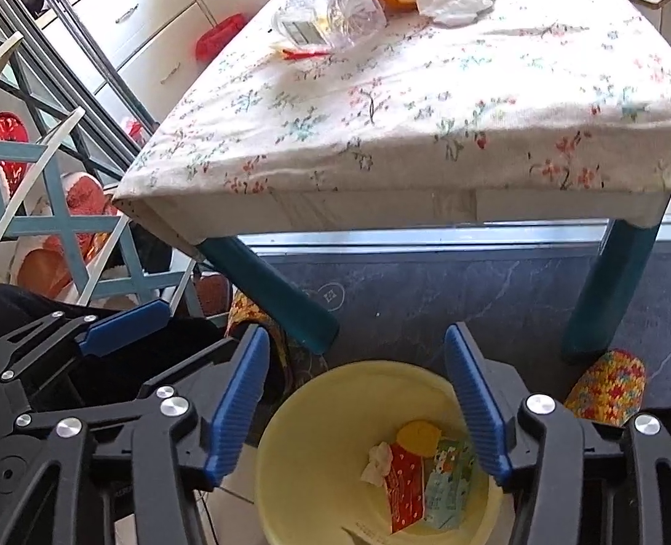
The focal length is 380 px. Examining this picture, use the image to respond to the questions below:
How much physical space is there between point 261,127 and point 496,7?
23.3 cm

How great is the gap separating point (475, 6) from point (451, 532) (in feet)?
1.855

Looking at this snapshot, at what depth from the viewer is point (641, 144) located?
0.138 metres

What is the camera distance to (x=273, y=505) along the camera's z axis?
30.6 centimetres

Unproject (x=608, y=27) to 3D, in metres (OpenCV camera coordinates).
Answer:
(0.198, -0.175, 0.177)

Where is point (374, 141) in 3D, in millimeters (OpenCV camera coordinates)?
(22, -75, 207)

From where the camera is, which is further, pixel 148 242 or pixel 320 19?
pixel 148 242

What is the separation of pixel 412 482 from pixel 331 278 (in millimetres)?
402

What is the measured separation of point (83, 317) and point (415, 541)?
1.434 feet

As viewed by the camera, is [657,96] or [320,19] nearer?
[657,96]

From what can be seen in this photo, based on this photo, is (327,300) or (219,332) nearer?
(219,332)

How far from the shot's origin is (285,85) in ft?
0.998

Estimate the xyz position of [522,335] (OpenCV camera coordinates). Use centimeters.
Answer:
(27.7, 10.0, 51.4)

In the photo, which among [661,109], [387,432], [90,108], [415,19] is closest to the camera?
[661,109]

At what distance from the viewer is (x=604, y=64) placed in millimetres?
161

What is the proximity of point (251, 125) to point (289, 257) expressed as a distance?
1.686 feet

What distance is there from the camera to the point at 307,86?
0.285 meters

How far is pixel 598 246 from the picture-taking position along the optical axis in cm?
51.8

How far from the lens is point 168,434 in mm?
69

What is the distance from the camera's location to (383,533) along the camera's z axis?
402mm

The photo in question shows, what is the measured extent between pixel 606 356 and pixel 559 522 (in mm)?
491

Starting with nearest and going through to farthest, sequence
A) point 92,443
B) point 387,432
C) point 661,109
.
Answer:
point 92,443 → point 661,109 → point 387,432

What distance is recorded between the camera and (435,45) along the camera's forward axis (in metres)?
0.244
